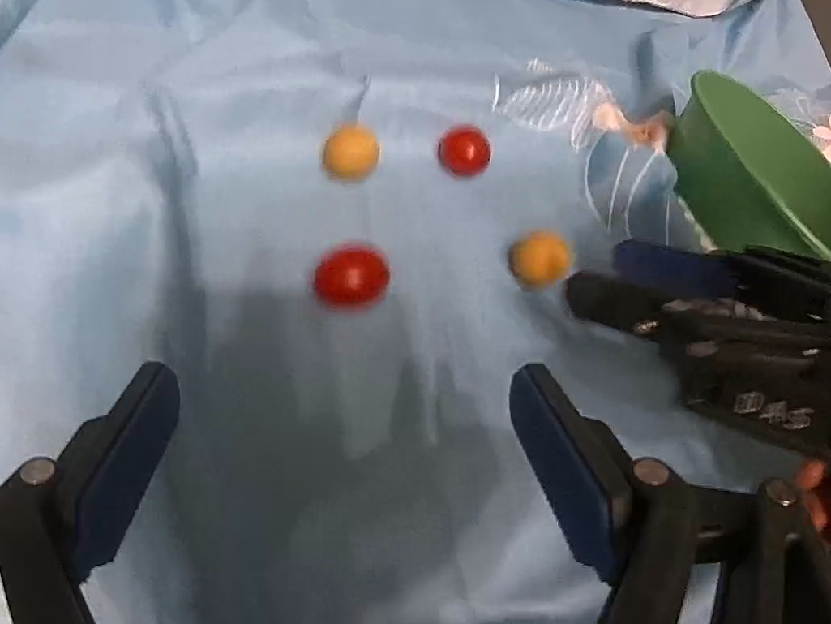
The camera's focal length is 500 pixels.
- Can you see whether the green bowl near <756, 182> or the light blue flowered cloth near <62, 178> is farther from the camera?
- My answer is the green bowl.
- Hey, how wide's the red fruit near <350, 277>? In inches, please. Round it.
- Maybe 1 inch.
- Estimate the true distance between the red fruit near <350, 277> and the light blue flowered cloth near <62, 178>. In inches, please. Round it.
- Looks like 5 inches.
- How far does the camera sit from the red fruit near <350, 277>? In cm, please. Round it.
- It's 19 centimeters away.
